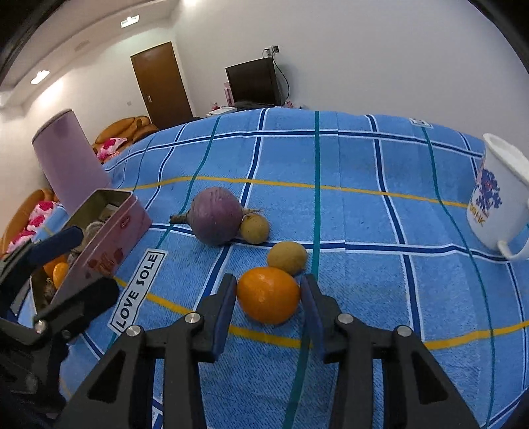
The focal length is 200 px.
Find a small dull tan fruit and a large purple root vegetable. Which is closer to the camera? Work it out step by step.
Small dull tan fruit: at (287, 258), depth ≈ 13.5 cm
Large purple root vegetable: at (217, 215), depth ≈ 15.6 cm
Compare the depths: 13.5 < 15.6
Closer: small dull tan fruit
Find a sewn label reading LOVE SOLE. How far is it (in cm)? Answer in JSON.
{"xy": [138, 294], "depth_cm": 15.1}
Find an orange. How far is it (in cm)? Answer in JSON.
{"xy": [268, 299], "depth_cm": 10.5}
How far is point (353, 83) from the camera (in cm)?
93.2
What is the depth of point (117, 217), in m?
0.17
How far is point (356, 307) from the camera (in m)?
0.12
